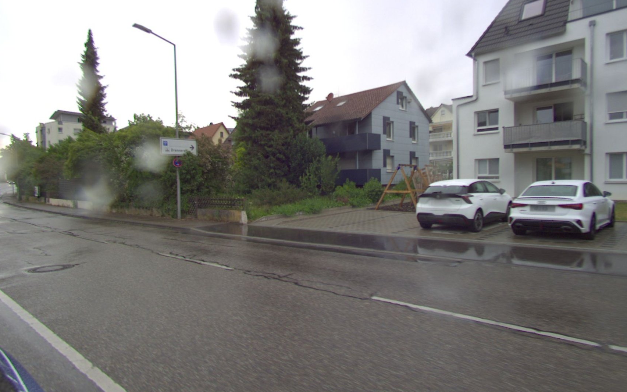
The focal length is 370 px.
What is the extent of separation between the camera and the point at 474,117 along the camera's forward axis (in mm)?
22418

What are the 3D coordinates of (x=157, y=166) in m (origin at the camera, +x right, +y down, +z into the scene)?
(-8.42, -1.55, 19.50)

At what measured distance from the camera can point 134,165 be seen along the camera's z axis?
21.1m

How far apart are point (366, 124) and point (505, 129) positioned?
35.3 ft

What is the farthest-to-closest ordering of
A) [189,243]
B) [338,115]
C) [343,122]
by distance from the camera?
1. [338,115]
2. [343,122]
3. [189,243]

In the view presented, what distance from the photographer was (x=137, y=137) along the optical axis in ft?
81.2

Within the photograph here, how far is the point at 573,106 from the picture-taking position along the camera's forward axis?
19782mm

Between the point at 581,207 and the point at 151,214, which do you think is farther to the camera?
the point at 151,214

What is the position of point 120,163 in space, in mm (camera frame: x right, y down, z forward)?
(-11888, -1916, 22214)

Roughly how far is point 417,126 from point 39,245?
1191 inches

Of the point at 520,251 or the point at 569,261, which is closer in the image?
the point at 569,261

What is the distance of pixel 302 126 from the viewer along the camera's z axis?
2281 centimetres

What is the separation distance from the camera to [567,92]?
1905 centimetres

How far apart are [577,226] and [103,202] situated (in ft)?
85.0

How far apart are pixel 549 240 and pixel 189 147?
15036 millimetres

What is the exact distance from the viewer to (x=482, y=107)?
72.0ft

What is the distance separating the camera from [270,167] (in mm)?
23402

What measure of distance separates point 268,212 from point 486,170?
1380 centimetres

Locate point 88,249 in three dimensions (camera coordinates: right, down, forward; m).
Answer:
(-5.97, 1.39, 9.61)

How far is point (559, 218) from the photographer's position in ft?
28.9

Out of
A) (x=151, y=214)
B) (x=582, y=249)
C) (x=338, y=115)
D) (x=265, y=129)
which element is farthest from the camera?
(x=338, y=115)

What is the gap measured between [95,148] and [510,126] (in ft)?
79.5

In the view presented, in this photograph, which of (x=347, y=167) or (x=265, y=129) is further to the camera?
(x=347, y=167)
